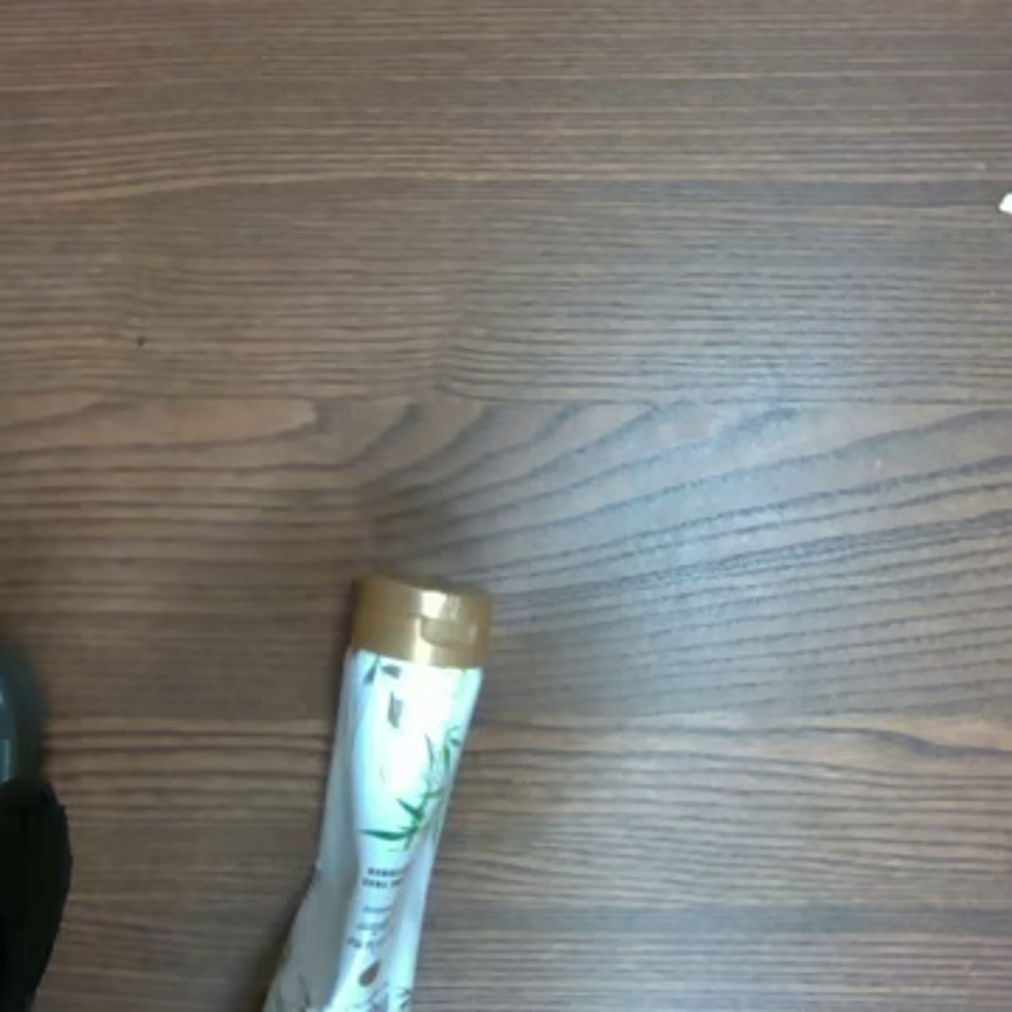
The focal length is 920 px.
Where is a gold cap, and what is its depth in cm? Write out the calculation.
Pixel: (423, 622)
Edge pixels: (354, 611), (487, 633)
Size in the image = √((487 - 354)² + (633 - 611)²) = 135 px
Actual size ≈ 4.6 cm
Distance = focal length · actual size / size in the image = 920 · 4.6 / 135 = 31.3 cm
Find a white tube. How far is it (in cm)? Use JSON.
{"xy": [409, 692], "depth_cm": 29.9}
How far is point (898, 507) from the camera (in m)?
0.355
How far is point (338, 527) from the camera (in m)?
0.350
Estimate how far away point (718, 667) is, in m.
0.350
